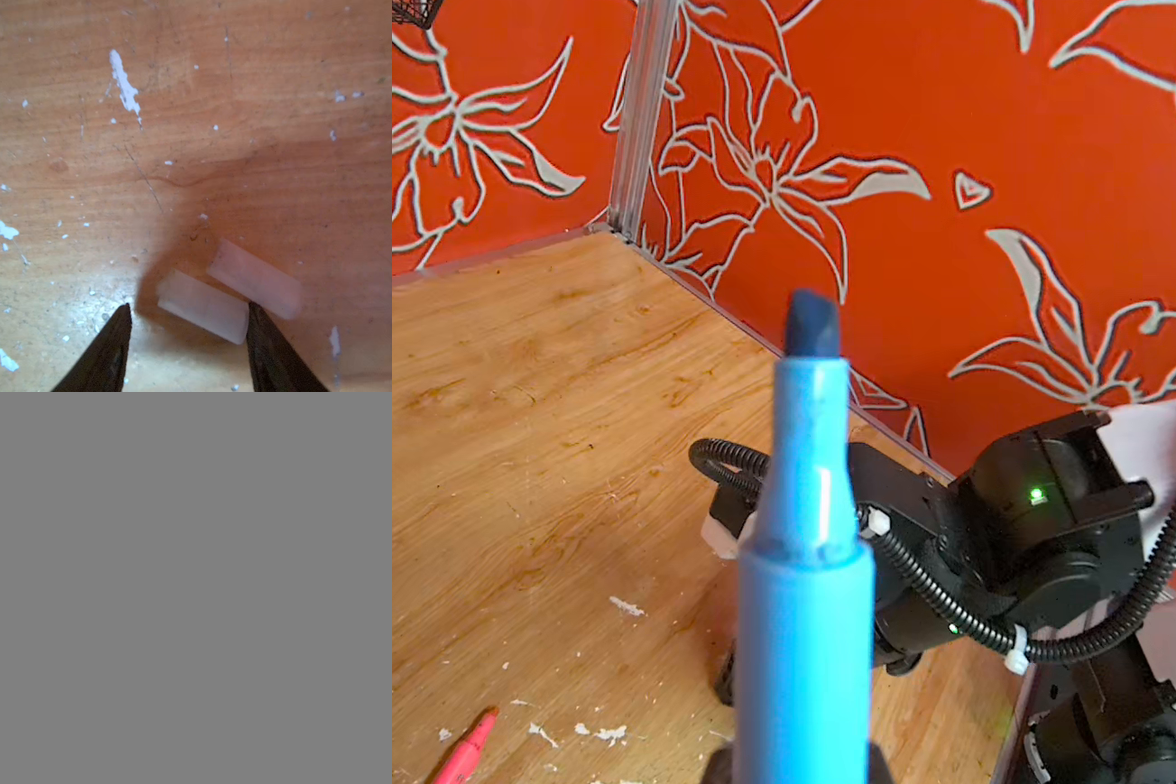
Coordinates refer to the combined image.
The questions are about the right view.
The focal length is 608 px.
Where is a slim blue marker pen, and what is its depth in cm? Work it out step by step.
Location: (801, 617)
Endpoints: (738, 641), (873, 643)
Apparent span = sqrt((873 - 738)^2 + (643 - 641)^2) = 135 px
Real span ≈ 1.5 cm
Distance = focal length * real span / apparent span = 608 * 1.5 / 135 = 6.8 cm
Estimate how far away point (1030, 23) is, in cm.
56.8
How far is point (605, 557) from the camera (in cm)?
49.3
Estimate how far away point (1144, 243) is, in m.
0.590
